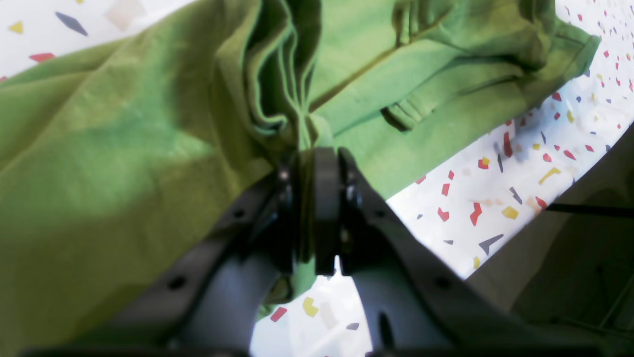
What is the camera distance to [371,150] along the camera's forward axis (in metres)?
0.20

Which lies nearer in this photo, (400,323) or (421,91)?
(400,323)

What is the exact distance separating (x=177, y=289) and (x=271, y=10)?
0.11m

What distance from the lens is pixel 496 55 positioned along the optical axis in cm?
23.1

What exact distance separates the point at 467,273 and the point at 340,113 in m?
0.15

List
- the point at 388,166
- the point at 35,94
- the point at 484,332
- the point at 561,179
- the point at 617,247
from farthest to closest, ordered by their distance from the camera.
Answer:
the point at 617,247 → the point at 561,179 → the point at 388,166 → the point at 35,94 → the point at 484,332

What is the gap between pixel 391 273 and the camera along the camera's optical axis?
0.237 ft

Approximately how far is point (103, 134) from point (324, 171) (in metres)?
0.10

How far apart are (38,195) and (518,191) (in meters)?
0.32

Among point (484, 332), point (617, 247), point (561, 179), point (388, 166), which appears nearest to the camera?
point (484, 332)

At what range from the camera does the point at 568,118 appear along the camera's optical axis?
0.30 meters

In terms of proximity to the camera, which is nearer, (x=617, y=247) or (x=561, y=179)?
(x=561, y=179)

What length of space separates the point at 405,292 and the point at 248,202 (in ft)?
0.17

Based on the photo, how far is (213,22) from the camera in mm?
135

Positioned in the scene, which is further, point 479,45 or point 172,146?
point 479,45

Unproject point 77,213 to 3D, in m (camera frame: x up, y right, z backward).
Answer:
(-0.014, -0.099, -0.121)

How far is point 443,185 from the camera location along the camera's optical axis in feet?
0.75

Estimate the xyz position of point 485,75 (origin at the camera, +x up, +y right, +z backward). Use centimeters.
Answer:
(7.9, 12.9, -23.1)

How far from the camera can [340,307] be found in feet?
0.61

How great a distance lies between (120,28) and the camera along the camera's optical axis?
0.15 metres

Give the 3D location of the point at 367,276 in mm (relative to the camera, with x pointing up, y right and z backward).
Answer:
(-29, 15, -88)

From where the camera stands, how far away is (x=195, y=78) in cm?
13.9

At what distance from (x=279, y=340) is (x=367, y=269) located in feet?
0.36
